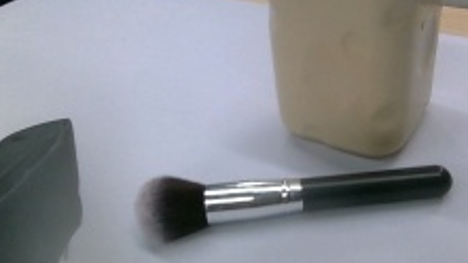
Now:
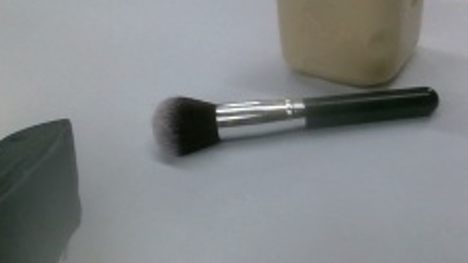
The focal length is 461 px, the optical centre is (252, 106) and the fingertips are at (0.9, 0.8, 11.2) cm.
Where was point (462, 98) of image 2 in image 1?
out of view
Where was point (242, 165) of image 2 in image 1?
[233, 254]
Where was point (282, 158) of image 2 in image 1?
[277, 248]
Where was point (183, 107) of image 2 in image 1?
[168, 192]
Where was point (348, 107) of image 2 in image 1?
[349, 188]
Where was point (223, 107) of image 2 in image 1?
[212, 188]
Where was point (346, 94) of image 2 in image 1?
[348, 173]
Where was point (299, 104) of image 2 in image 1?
[296, 186]
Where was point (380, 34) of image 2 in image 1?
[386, 107]
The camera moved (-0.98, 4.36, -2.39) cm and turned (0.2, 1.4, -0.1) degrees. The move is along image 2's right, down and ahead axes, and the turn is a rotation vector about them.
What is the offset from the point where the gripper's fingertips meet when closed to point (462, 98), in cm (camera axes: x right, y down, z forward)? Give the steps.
Match in image 1: out of view, so can't triangulate
Depth ≈ 27.8 cm
Right of the camera = (x - centre x) * depth / focal length = (462 - 252) * 27.8 / 461 = 12.7 cm
Down from the camera = (y - centre y) * depth / focal length = (98 - 106) * 27.8 / 461 = -0.5 cm
Offset = (right, down, depth) - fingertips = (12.7, -0.5, 27.8) - (0.9, 0.8, 11.2) = (11.8, -1.3, 16.6) cm
Would the fingertips close on that exact spot? no
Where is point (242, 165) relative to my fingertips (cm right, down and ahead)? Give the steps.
Match in image 1: (233, 254)
Lens distortion: small
Without the rotation = (233, 254) rotated by (-0.2, -1.4, 0.1) degrees = (221, 256)
Disparity in y = 256 - 165 = 91 px
Pixels from centre = 256 - 106 = 150 px
Depth = (focal length * move down - pixels from centre * move ahead) / disparity = (461 * 4.36 - 150 * (-2.39)) / 91 = (2009.96 - (-358.5)) / 91 = 2368.46 / 91 = 26.0 cm
Right of the camera = (x - centre x) * depth / focal length = (242 - 252) * 26.0 / 461 = -0.6 cm
Down from the camera = (y - centre y) * depth / focal length = (165 - 106) * 26.0 / 461 = 3.3 cm
Offset = (right, down, depth) - fingertips = (-0.6, 3.3, 26.0) - (0.9, 0.8, 11.2) = (-1.5, 2.5, 14.8) cm
Would the fingertips close on that exact spot? no
